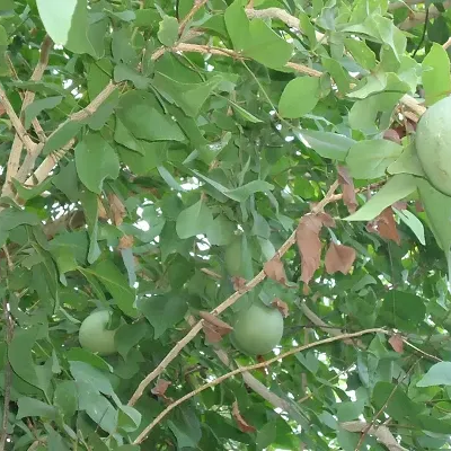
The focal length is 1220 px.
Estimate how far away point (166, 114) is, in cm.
113.6
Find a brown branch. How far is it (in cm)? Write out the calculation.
Position in the image: (246, 369)
Endpoints: (133, 441), (381, 328)
Size in pixels = √((381 − 133)² + (441 − 328)²) = 273 px
Real size ≈ 29.7 cm
Depth = focal length × real size / size in pixels = 1220 × 29.7 / 273 = 132.7 cm
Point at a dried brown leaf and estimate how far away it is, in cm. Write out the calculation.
Position in the image: (309, 246)
Endpoints: (307, 284), (310, 214)
Size in pixels = √((310 − 307)² + (284 − 214)²) = 70 px
Real size ≈ 6.5 cm
Depth = focal length × real size / size in pixels = 1220 × 6.5 / 70 = 113.3 cm
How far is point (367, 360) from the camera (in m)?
1.670
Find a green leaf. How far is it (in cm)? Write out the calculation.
Position in the image: (386, 197)
Endpoints: (345, 220), (414, 177)
Size in pixels = √((414 − 345)² + (220 − 177)²) = 81 px
Real size ≈ 6.4 cm
Depth = focal length × real size / size in pixels = 1220 × 6.4 / 81 = 96.4 cm
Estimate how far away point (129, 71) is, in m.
1.055
